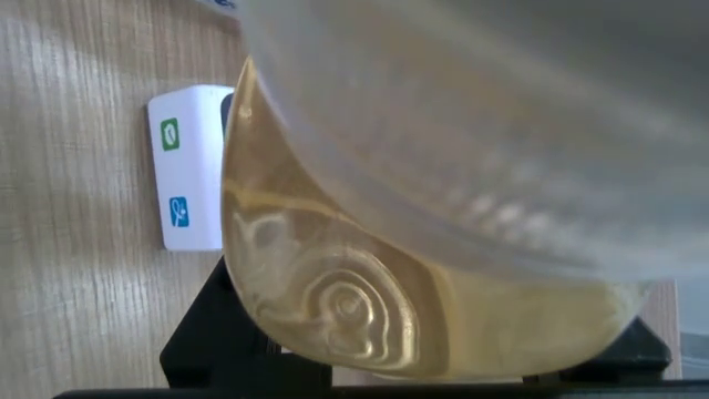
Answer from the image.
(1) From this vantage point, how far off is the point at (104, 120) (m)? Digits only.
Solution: 0.20
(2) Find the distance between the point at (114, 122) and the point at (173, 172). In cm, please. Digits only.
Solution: 4
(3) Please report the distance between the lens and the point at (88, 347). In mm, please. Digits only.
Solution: 193
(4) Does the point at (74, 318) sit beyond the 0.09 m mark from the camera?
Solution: yes
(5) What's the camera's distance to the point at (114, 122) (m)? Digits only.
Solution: 0.21
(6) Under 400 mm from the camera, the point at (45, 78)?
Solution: yes
